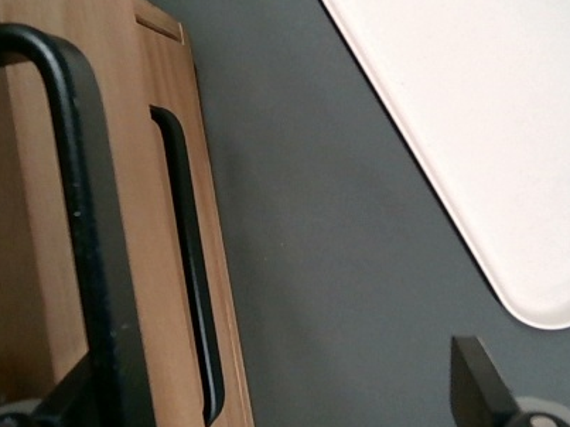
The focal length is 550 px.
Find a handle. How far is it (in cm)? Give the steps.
Pixel: (173, 133)
Opposite edges: (165, 109), (218, 414)
Apparent span = √((218 − 165)² + (414 − 109)²) = 310 px
Real span ≈ 15.3 cm
Distance from the camera = focal length × real span ÷ apparent span = 550 × 15.3 ÷ 310 = 27.1 cm
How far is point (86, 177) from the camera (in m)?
0.12
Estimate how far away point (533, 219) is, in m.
0.37
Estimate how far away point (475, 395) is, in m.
0.11
